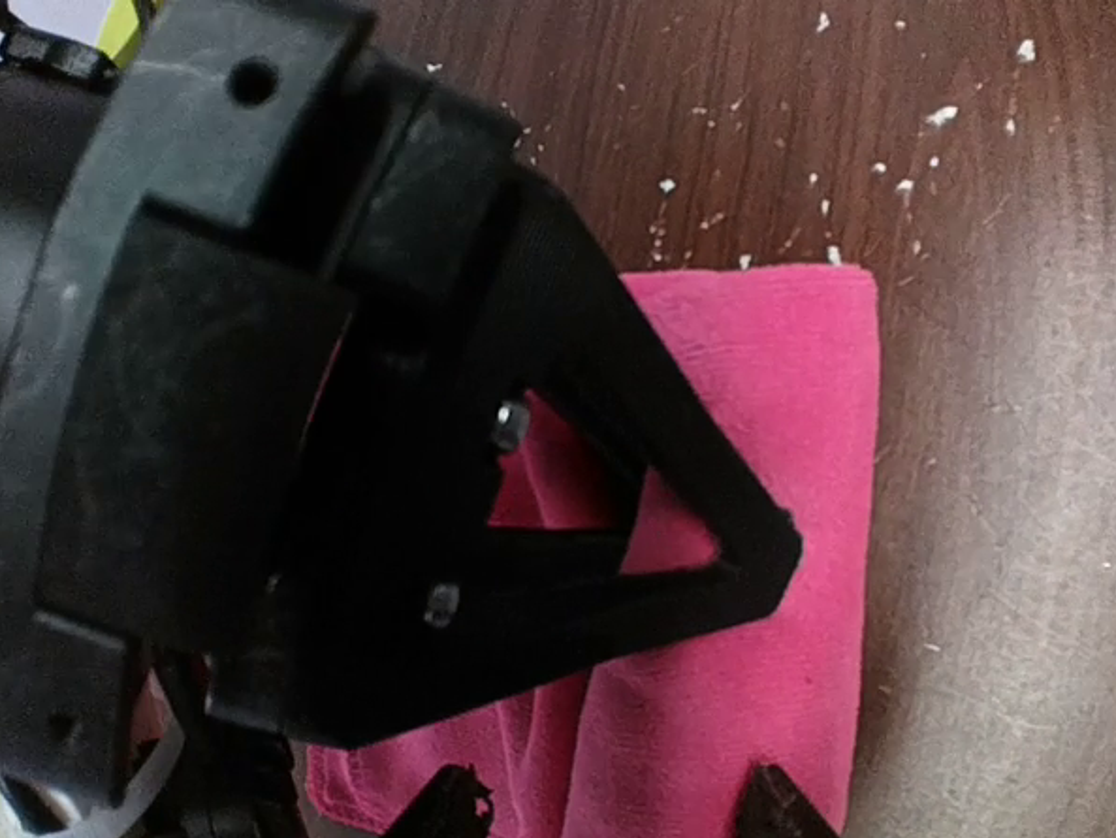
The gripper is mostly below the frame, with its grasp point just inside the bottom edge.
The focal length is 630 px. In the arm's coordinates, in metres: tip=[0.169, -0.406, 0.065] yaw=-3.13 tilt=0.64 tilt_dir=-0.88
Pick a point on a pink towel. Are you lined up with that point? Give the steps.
Pink towel: pixel (612, 767)
Going straight down, the gripper lands at: (627, 781)
Gap right in the image ≈ -0.003 m
Gap up in the image ≈ 0.002 m
Image right, in the arm's axes = (cos(yaw), sin(yaw)) = (cos(-3.13), sin(-3.13)) = (-1.000, -0.012)
Image up, in the arm's axes = (-sin(yaw), cos(yaw)) = (0.012, -1.000)
Move = gap right × image right + gap up × image up = -0.003 × (-1.000, -0.012) + 0.002 × (0.012, -1.000) = (0.003, -0.002) m
New position = tip + move = (0.169, -0.406) + (0.003, -0.002) = (0.172, -0.408) m
Length of the move = √(0.003² + (-0.002)²) = 0.004 m
Lined up (within 0.02 m)? 0.004 < 0.02, so yes
